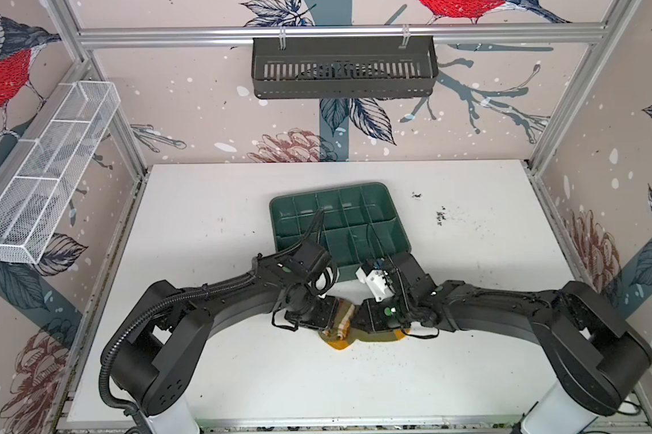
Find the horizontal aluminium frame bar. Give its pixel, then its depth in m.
(531, 33), 0.932 m
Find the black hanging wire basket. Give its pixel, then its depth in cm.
(281, 68), 95.2 cm
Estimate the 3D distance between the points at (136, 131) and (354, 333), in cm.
81.4
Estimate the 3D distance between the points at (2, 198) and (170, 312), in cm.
40.6
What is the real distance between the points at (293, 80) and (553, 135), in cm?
74.1
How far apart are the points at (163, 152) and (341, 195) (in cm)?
55.7
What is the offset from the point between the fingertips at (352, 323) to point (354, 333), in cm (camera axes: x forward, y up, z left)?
-1.6, -1.7, -0.3
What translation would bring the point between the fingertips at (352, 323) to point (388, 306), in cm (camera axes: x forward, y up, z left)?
-10.1, 6.2, -6.1
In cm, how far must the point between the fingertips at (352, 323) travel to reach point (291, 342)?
13.6
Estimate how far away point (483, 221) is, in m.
1.10
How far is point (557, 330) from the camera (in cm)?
47.6
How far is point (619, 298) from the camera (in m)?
0.93
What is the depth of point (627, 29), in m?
0.91
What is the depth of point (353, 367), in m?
0.86
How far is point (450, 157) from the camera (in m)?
1.25
